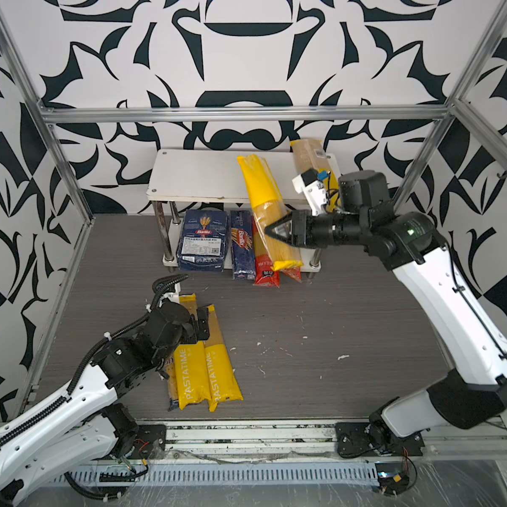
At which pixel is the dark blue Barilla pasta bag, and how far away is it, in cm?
(202, 233), 99.6 cm
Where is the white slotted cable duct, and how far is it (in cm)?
(143, 474), 70.9 cm
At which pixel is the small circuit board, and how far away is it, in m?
(393, 476), 0.712 m
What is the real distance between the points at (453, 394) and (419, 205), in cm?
82.9
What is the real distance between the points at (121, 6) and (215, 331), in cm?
85.5
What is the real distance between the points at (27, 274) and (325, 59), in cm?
101.9
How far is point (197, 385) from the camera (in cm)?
78.6
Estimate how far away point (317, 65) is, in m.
0.862
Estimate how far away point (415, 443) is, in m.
0.743
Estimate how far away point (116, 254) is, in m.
1.203
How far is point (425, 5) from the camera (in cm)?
76.2
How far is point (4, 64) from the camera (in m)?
0.825
